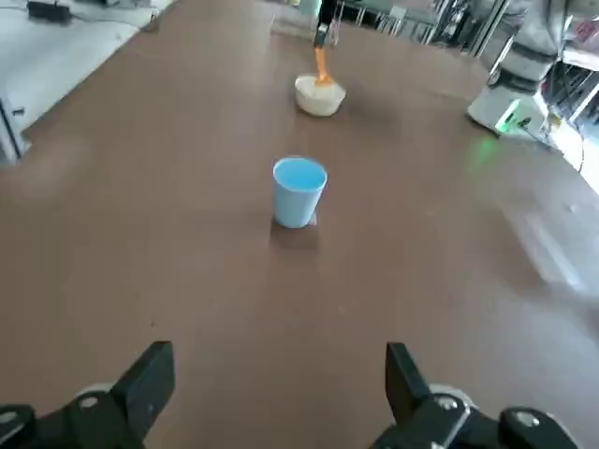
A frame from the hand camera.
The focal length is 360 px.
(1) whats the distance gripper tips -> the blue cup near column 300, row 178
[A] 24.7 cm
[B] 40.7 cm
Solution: [B] 40.7 cm
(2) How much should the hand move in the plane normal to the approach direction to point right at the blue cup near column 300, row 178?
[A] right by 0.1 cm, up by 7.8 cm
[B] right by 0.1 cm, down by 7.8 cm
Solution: [A] right by 0.1 cm, up by 7.8 cm
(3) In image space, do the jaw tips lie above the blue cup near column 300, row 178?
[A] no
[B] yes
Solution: [A] no
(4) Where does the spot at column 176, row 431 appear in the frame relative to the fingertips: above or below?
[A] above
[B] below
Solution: [B] below
